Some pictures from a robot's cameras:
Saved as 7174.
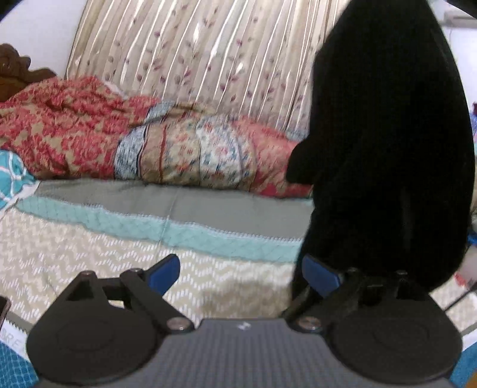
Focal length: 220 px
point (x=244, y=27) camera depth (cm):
98.6
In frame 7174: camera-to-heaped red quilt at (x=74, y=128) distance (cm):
60.4
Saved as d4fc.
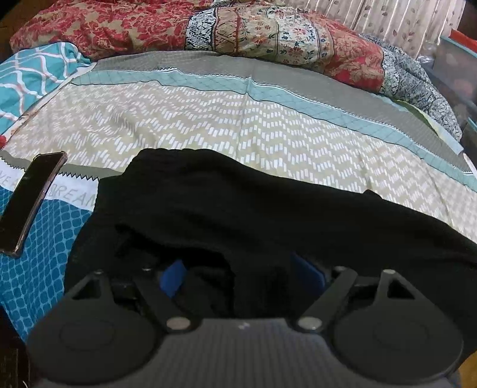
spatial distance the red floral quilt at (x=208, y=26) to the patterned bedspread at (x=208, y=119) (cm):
41.8
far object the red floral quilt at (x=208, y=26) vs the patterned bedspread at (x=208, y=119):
red floral quilt
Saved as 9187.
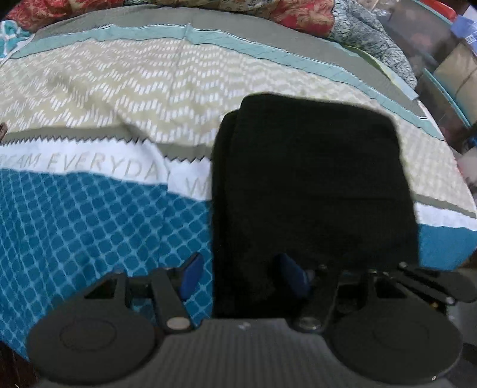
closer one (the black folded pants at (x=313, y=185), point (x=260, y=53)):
black folded pants at (x=313, y=185)
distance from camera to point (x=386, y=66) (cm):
61.4
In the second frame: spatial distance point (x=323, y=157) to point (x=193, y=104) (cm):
23.2
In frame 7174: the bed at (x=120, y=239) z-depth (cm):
40.2
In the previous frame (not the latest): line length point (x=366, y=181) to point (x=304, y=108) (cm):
20.8
